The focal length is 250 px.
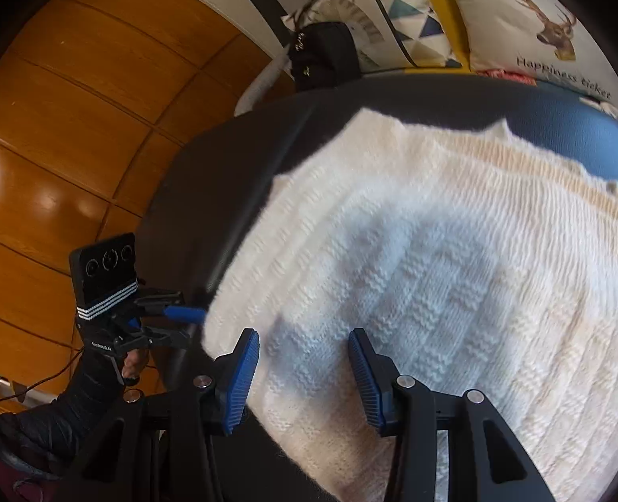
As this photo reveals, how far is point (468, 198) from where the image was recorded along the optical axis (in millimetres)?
127

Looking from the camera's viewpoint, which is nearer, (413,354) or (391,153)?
(413,354)

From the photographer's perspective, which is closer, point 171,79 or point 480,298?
point 480,298

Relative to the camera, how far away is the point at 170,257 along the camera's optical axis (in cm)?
40.7

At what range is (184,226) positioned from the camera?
41.8 cm

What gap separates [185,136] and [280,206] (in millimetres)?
951

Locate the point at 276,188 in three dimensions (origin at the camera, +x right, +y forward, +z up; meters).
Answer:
(-0.035, 0.257, 0.067)

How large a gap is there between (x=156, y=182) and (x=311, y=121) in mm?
869

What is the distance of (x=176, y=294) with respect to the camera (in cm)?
21.9

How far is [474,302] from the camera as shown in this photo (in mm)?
104

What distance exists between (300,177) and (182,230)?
294 millimetres

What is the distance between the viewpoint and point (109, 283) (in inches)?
5.93

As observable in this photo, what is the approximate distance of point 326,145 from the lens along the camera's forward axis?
238 millimetres

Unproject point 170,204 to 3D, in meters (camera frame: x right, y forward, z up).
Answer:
(-0.364, 0.567, 0.128)

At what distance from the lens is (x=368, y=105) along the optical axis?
225mm

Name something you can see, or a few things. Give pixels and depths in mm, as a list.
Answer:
- sweater [448, 269]: 120 mm

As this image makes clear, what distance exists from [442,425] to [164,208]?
2.404 ft
